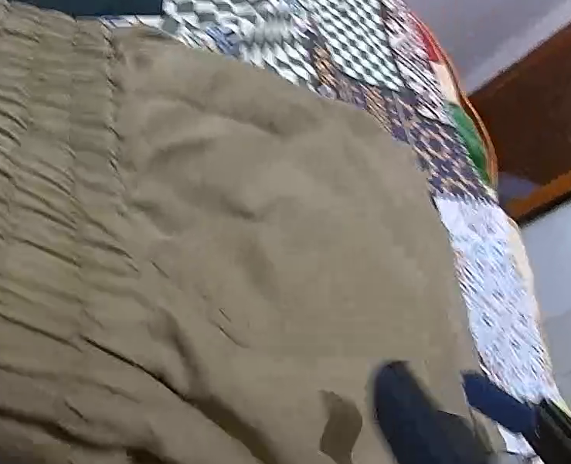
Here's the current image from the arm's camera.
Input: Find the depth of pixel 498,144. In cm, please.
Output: roughly 224.8 centimetres
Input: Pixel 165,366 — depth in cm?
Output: roughly 10.8 centimetres
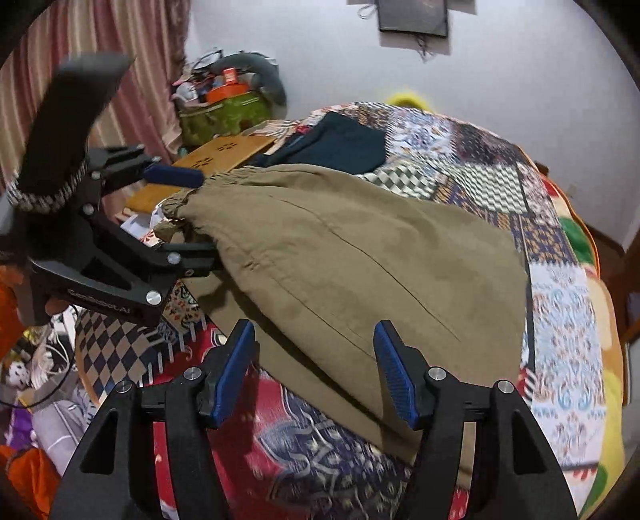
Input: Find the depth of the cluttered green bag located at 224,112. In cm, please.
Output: roughly 128.7 centimetres
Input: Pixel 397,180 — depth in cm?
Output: roughly 35.3 centimetres
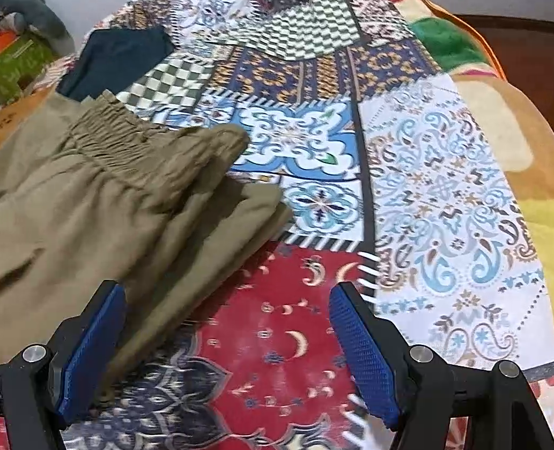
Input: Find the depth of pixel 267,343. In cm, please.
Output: roughly 17.1 centimetres
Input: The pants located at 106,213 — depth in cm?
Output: roughly 13.6 centimetres
